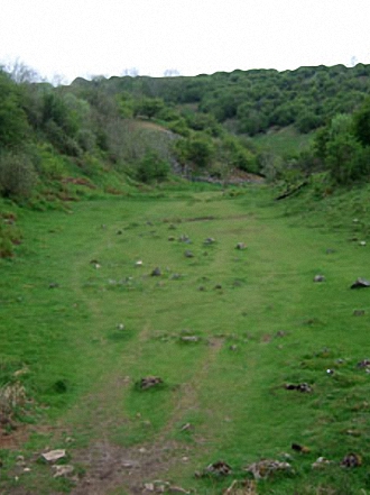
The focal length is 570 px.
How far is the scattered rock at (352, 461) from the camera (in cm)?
650.6
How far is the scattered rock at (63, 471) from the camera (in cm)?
679.3
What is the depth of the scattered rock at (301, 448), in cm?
698.0
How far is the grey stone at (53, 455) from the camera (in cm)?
716.8
